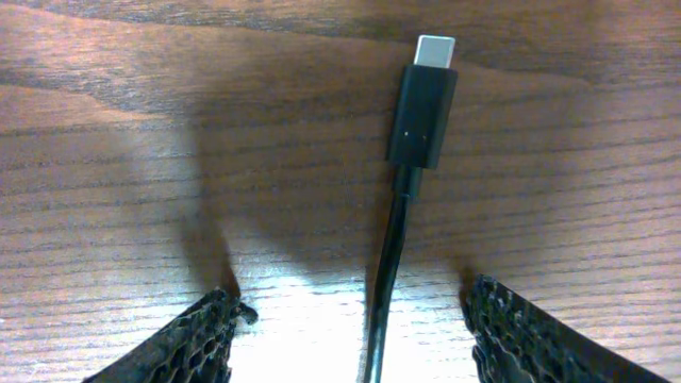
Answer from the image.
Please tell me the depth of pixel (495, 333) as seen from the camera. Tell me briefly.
Pixel (495, 333) has a depth from the camera of 3.1 inches.

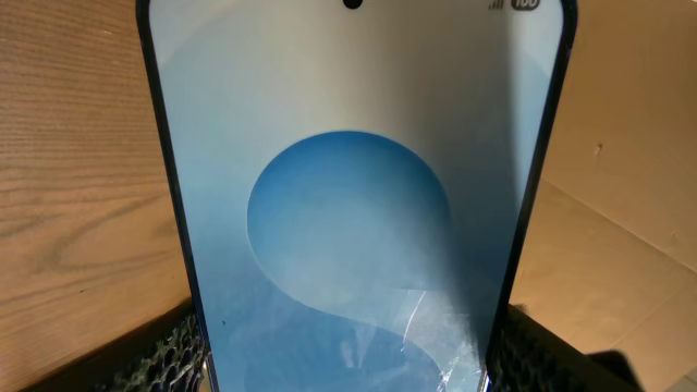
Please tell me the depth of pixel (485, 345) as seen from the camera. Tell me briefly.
Pixel (485, 345) has a depth from the camera of 3.4 inches.

